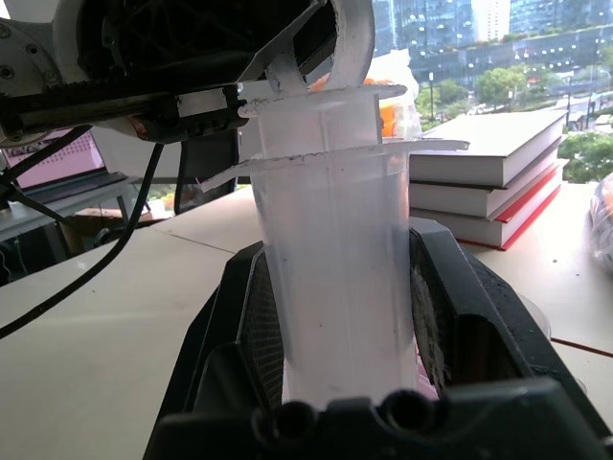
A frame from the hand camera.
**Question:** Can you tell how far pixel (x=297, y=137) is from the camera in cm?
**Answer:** 7.7

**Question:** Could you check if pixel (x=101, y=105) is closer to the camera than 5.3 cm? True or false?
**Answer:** False.

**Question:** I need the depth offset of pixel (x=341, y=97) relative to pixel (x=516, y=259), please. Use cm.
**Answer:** -32.2

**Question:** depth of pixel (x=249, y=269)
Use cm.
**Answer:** 8.2

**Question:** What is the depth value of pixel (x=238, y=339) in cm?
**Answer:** 6.3

